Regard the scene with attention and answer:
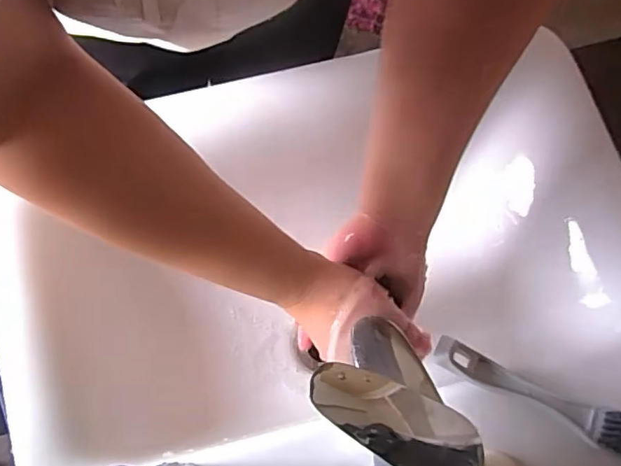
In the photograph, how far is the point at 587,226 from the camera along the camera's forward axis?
0.52 m

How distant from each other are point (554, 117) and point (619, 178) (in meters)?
0.08

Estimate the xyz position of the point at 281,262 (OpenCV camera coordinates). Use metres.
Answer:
(-0.023, 0.022, 0.382)

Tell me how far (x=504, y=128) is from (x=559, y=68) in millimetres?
65

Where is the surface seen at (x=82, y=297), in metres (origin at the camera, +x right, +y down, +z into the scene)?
(-0.192, 0.055, 0.434)

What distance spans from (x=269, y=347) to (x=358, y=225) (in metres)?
0.17

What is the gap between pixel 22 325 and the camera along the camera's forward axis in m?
0.41

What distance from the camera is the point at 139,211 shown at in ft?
1.02

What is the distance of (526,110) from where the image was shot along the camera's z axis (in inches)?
21.45

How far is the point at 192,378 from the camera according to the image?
47.6 centimetres

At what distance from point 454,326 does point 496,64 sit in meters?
0.26

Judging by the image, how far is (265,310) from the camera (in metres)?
0.56

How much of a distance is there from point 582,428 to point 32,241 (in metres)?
0.46

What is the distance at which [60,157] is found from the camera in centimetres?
28.0

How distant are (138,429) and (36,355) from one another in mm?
102

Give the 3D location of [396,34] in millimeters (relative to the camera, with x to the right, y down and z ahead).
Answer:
(53, -126, 380)

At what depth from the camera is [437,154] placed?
0.42 metres

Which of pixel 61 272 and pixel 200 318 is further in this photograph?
pixel 200 318

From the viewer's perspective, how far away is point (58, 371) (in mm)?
402
